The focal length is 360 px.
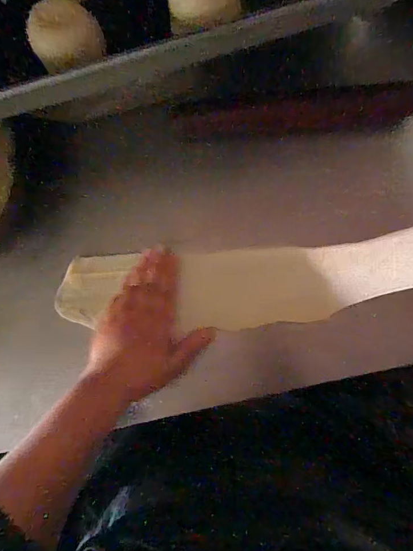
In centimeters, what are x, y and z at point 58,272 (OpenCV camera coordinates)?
(-18.2, -0.4, 44.1)

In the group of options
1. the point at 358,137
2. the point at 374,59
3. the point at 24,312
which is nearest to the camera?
the point at 374,59

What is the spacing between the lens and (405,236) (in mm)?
333

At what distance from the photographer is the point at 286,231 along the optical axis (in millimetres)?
429

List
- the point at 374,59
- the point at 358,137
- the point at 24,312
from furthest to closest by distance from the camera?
the point at 24,312, the point at 358,137, the point at 374,59

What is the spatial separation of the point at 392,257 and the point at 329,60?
21.3 cm

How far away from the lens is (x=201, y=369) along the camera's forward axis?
0.383 meters

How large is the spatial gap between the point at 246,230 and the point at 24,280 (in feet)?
0.910

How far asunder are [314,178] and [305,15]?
160 mm

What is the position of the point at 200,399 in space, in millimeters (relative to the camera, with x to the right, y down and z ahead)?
(-6, 128, 375)

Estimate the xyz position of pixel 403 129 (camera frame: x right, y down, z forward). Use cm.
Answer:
(21.9, -16.3, 39.8)

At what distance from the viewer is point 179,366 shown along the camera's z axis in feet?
1.253

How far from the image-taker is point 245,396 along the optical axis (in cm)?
38.0

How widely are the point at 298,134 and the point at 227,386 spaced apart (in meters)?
0.290

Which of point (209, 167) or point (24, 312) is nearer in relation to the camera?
point (209, 167)

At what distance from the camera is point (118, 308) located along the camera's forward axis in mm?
391

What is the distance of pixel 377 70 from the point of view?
374 mm

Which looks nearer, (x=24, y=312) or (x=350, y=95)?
(x=350, y=95)

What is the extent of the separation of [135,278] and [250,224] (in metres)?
0.145

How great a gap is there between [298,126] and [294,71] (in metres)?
0.055

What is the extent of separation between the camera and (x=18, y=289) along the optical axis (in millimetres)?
444

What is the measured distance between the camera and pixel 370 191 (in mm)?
424
